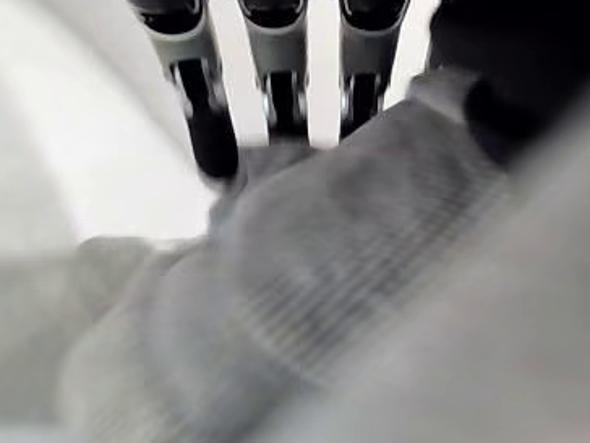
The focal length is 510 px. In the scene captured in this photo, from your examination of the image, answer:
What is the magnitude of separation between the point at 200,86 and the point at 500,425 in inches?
4.55

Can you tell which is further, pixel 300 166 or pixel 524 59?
pixel 300 166

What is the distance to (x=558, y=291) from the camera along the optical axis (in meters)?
0.071

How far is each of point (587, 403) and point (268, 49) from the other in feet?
0.397

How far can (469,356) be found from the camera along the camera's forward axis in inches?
3.04

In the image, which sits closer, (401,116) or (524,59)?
(524,59)

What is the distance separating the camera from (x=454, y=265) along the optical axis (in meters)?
0.083

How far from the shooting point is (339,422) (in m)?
0.086

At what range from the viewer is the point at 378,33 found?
139 millimetres

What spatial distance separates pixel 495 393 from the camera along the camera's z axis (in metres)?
0.074

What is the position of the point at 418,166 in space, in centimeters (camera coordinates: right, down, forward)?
(2.3, -1.0, 9.2)

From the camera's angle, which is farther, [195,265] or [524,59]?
[195,265]

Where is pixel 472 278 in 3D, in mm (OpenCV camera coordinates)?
(28, 9, 80)

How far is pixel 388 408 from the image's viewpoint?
8.2 cm

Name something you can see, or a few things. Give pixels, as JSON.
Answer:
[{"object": "garment", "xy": [316, 255]}]

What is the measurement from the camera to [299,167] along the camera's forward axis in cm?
10.9

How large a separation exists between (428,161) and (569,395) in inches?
1.69

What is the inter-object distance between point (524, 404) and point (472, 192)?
0.114ft
